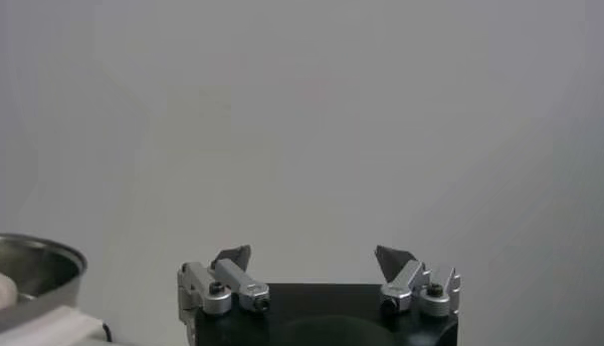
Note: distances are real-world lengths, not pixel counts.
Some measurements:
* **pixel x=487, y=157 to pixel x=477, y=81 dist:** 12 cm
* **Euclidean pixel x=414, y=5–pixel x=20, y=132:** 77 cm
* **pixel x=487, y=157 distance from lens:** 52 cm
